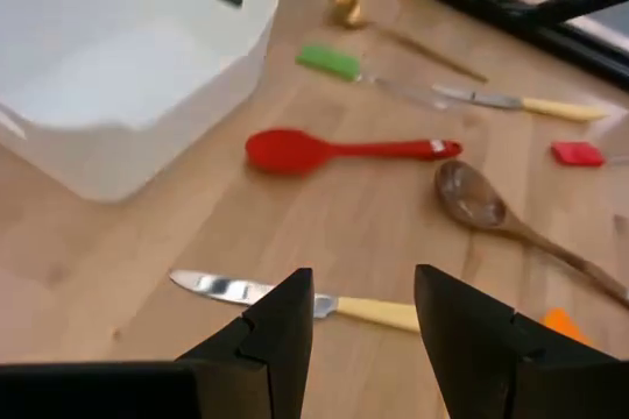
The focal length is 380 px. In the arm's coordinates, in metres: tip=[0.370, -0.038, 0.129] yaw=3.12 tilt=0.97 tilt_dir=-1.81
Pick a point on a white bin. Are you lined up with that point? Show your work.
White bin: pixel (96, 82)
Where the gripper would land if lowered straight down: (273, 372)
Offset right in the image ≈ -0.157 m
Offset up in the image ≈ 0.205 m
Image right, in the arm's axes = (cos(yaw), sin(yaw)) = (cos(3.12), sin(3.12)) = (-1.000, 0.022)
Image up, in the arm's axes = (-sin(yaw), cos(yaw)) = (-0.022, -1.000)
Move = offset right · image right + offset up · image up = -0.157 · (-1.000, 0.022) + 0.205 · (-0.022, -1.000) = (0.152, -0.208) m
New position = tip + move = (0.370, -0.038) + (0.152, -0.208) = (0.522, -0.246) m
Length of the move = √(0.152² + (-0.208)²) = 0.258 m
Lined up (within 0.02 m)? 0.258 ≥ 0.02, so no
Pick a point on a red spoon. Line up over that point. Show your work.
Red spoon: pixel (288, 151)
Where the gripper would land if lowered straight down: (273, 372)
Offset right in the image ≈ -0.004 m
Offset up in the image ≈ 0.157 m
Image right, in the arm's axes = (cos(yaw), sin(yaw)) = (cos(3.12), sin(3.12)) = (-1.000, 0.022)
Image up, in the arm's axes = (-sin(yaw), cos(yaw)) = (-0.022, -1.000)
Move = offset right · image right + offset up · image up = -0.004 · (-1.000, 0.022) + 0.157 · (-0.022, -1.000) = (0.001, -0.157) m
New position = tip + move = (0.370, -0.038) + (0.001, -0.157) = (0.371, -0.195) m
Length of the move = √(0.001² + (-0.157)²) = 0.157 m
Lined up to begin with (within 0.02 m)? 0.157 ≥ 0.02, so no
